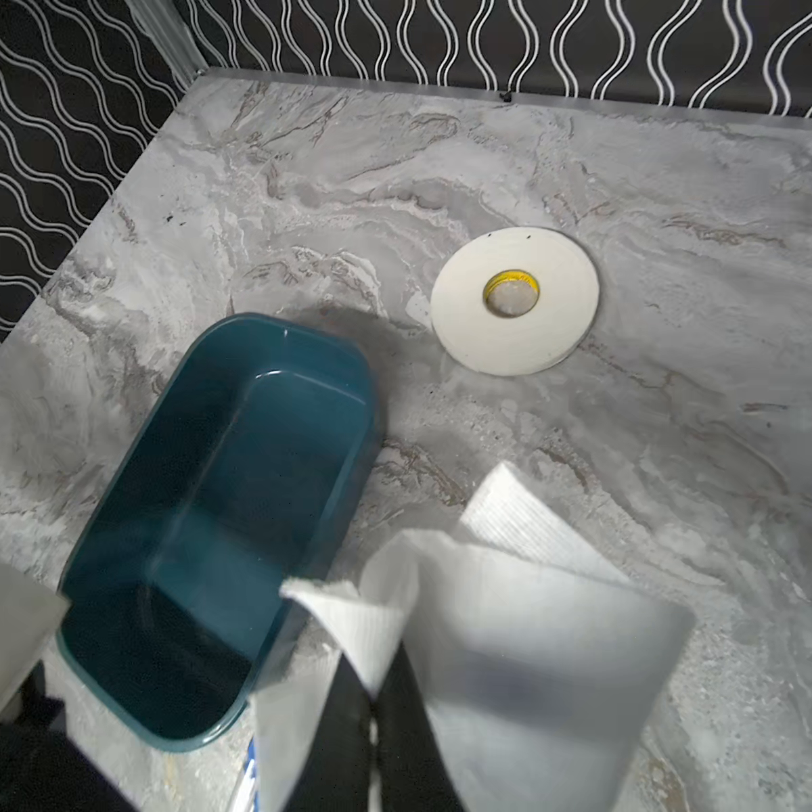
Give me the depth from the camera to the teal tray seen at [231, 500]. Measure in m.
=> It's roughly 0.360 m from the lens.
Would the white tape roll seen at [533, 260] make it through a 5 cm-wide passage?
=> No
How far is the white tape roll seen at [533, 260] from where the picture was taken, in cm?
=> Roughly 35.1 cm from the viewpoint.
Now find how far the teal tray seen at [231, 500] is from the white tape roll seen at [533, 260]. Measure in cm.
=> Around 29.4 cm.
